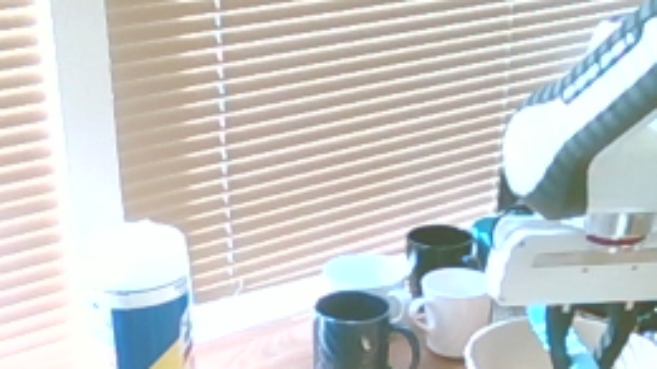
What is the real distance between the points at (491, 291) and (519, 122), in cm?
20.3
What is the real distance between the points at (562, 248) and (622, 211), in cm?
13.8
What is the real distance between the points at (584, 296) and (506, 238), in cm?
9.4
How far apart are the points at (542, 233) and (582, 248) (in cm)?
4.0
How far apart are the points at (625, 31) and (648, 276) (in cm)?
33.6
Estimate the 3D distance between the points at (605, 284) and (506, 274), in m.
0.090
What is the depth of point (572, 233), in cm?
86.1
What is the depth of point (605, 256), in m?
0.875
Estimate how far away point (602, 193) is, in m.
0.714
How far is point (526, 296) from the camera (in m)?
0.890
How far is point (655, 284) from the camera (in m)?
0.886
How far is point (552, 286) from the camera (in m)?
0.886
